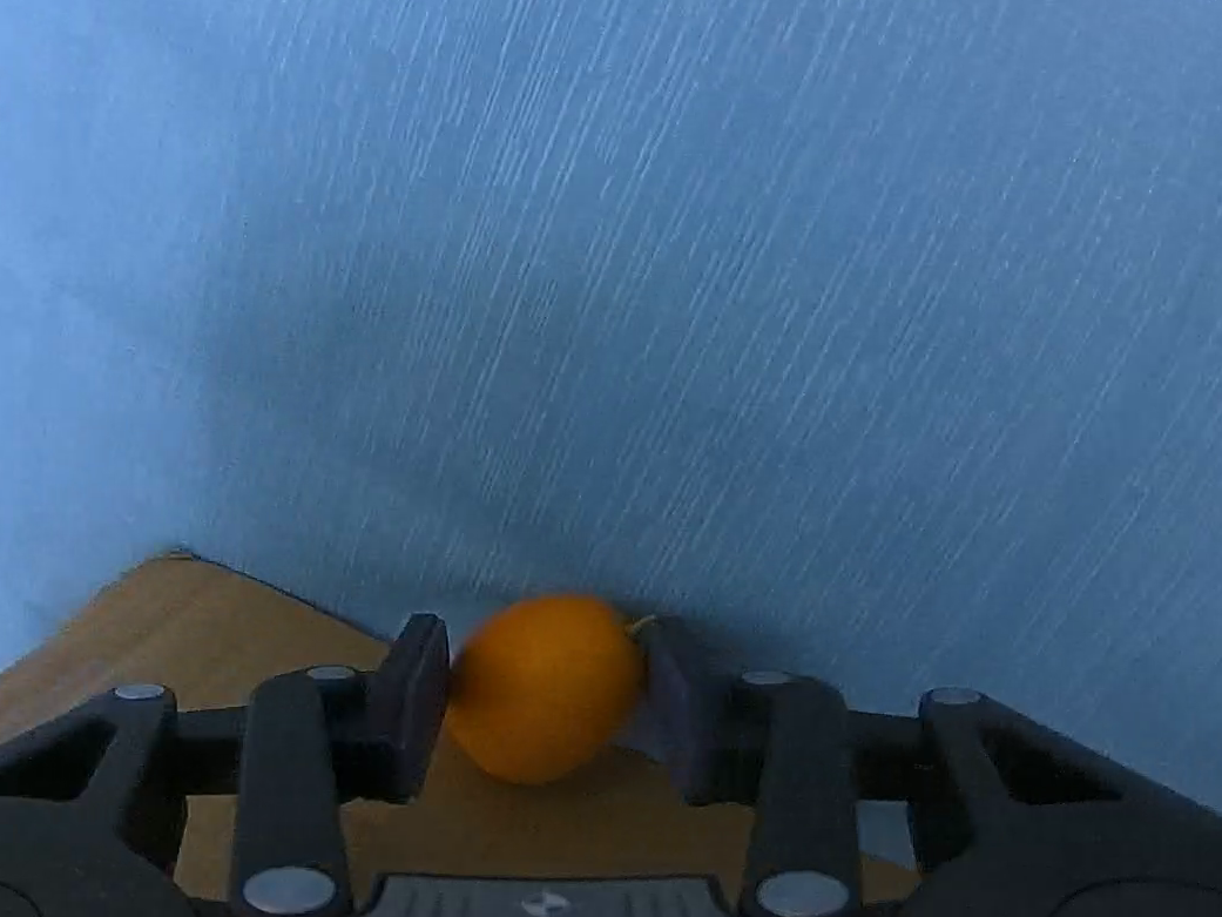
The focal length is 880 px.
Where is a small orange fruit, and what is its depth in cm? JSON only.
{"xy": [547, 681], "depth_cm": 12.5}
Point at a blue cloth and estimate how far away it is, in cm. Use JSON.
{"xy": [808, 168], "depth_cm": 10.9}
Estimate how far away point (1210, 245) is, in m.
0.09
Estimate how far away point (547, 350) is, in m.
0.13
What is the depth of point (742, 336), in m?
0.12
